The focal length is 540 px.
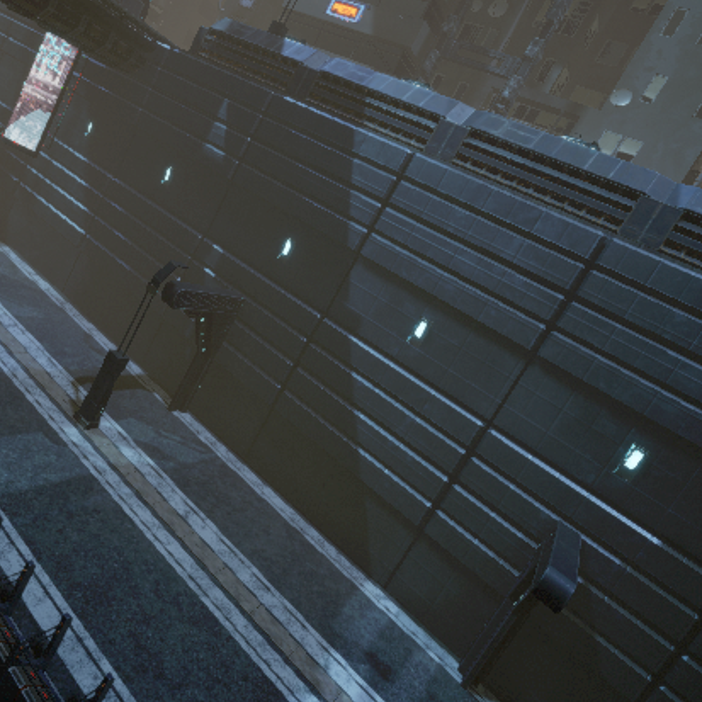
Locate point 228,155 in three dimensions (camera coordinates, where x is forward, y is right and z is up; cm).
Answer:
(1953, -468, 746)

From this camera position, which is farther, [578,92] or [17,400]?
[578,92]

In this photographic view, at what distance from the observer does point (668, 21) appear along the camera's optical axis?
83.0 ft

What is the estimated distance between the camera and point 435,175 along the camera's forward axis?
16.5 m

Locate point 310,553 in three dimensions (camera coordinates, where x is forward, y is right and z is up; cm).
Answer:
(1697, -134, -589)

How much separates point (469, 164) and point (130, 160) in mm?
14289

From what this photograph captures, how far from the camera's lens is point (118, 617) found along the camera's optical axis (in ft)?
36.7

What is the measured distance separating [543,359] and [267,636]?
9.76 metres

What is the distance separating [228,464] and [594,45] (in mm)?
29824

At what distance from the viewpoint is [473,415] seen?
16456 mm

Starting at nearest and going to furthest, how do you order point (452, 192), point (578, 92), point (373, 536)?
1. point (452, 192)
2. point (373, 536)
3. point (578, 92)

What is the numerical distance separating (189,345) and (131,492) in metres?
7.00

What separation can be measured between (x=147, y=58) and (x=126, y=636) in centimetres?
2127

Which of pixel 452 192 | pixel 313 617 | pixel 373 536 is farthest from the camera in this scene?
pixel 373 536

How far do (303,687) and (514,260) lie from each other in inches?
458

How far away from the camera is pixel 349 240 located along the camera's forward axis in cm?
1760

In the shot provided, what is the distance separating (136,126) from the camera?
69.9ft

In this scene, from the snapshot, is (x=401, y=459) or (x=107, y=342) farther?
(x=107, y=342)

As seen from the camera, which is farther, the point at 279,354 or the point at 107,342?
the point at 107,342

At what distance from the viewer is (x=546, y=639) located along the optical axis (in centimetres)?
1586

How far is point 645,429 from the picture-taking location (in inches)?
586

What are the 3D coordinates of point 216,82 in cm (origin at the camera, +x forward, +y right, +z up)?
(1968, -525, 1052)

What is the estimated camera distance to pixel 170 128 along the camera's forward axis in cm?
2055
